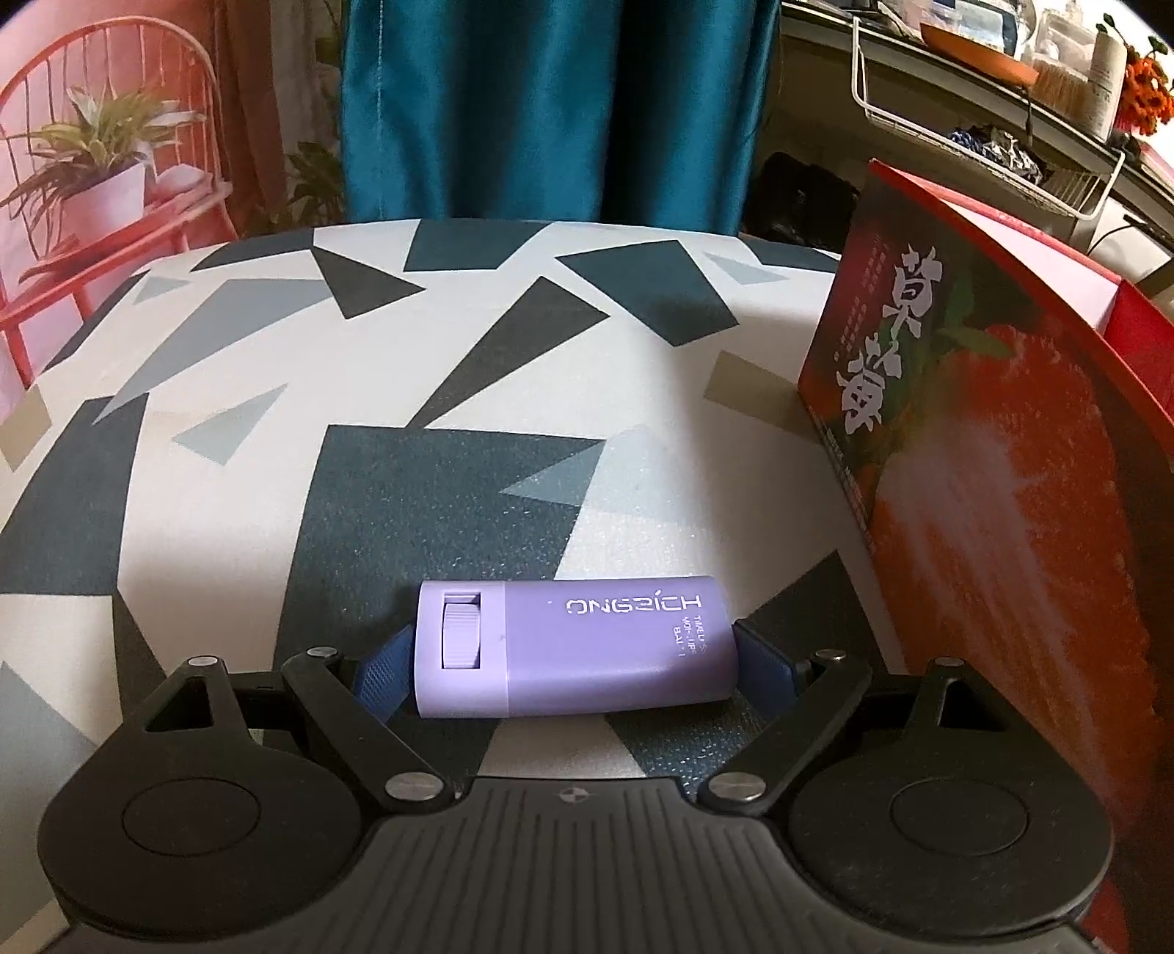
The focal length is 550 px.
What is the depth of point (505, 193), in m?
0.41
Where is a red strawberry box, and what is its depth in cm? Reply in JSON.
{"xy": [990, 478], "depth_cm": 13.0}
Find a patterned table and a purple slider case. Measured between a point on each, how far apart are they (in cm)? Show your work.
Patterned table: at (439, 366), depth ≈ 25.8 cm
Purple slider case: at (573, 646), depth ≈ 13.4 cm
Gap in the image plane ≈ 12.1 cm
Depth gap = 25.8 − 13.4 = 12.4 cm
Total distance = √(gap in the image plane² + depth gap²) = √(12.1² + 12.4²) = 17.3 cm
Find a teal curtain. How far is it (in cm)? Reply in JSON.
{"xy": [551, 102], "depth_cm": 34.3}
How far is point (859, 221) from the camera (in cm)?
19.2
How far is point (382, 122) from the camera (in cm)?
33.9
